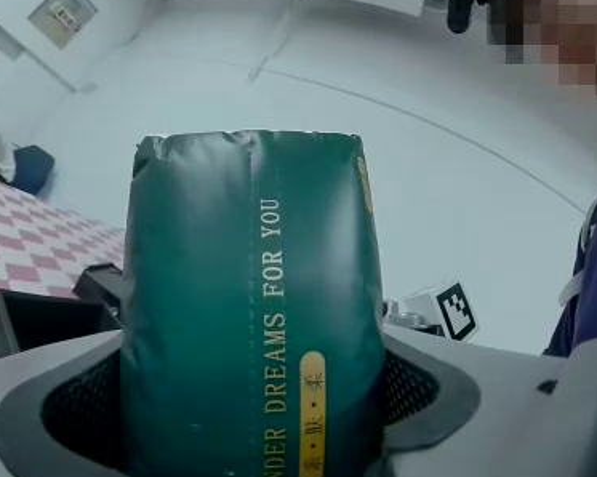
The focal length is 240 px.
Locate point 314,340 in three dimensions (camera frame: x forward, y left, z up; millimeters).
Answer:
(82, -6, -35)

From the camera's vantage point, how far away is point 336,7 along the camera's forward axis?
1.431m

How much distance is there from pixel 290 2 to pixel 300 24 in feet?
0.872

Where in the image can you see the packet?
(253, 375)

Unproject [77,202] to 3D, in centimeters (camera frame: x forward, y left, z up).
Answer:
(128.4, 158.1, 22.3)

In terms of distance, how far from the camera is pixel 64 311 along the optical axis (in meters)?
0.283

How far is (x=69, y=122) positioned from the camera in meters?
1.459

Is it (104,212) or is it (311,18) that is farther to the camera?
(311,18)

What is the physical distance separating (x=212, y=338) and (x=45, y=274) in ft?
2.122

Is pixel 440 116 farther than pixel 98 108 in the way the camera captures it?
No

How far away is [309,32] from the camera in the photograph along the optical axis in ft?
4.549

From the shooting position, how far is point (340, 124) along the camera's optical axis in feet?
4.001

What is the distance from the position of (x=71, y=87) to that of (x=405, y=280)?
3128mm

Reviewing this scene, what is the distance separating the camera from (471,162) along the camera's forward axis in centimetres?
111.8

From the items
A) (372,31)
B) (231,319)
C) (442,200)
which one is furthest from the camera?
(372,31)

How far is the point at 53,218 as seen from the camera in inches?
25.24

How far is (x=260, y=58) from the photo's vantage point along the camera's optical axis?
1.362 metres

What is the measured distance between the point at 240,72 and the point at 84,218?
132.5 cm
